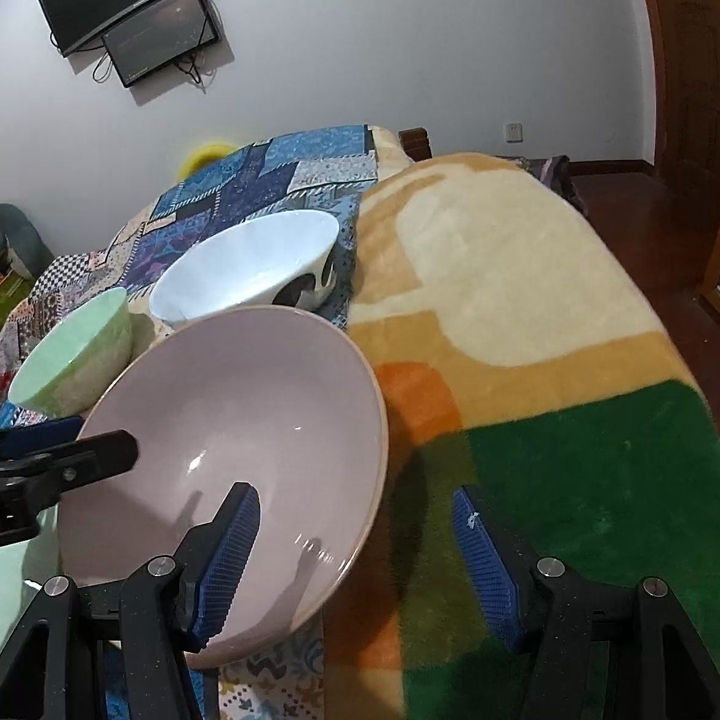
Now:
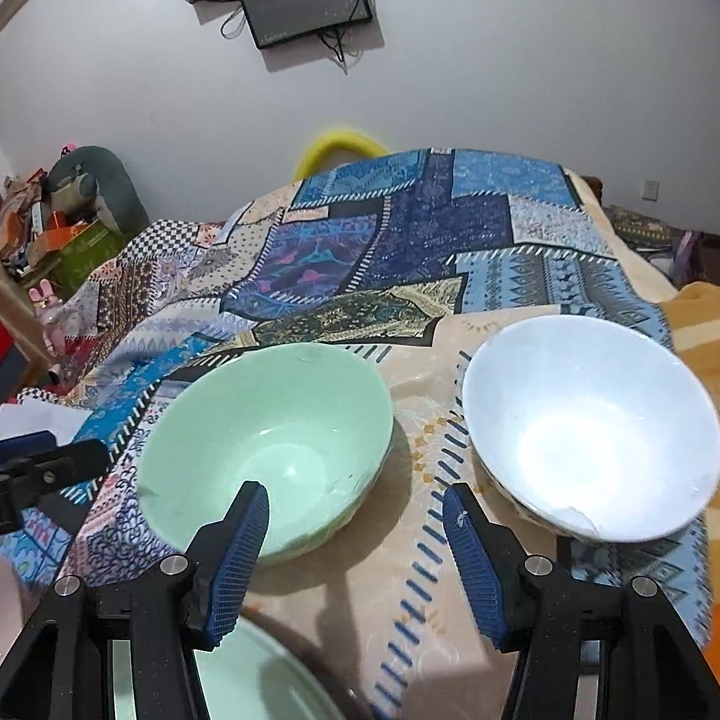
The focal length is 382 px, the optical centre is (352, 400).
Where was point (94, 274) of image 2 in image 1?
[11, 315]
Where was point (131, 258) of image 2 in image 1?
[39, 295]
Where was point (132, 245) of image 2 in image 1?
[38, 284]
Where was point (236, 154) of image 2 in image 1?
[121, 186]
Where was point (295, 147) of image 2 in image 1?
[170, 169]
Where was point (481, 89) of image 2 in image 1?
[327, 78]
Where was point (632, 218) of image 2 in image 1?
hidden
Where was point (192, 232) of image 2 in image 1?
[84, 261]
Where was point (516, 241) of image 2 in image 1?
[288, 192]
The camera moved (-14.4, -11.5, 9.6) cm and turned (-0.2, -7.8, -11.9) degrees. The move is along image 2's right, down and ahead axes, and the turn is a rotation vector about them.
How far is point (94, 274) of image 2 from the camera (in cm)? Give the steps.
Match in image 1: (11, 315)
Lens distortion: too large to triangulate
Estimated depth ≈ 78.3 cm
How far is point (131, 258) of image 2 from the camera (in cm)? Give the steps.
Match in image 1: (39, 295)
Lens distortion: too large to triangulate
Estimated depth ≈ 79.3 cm
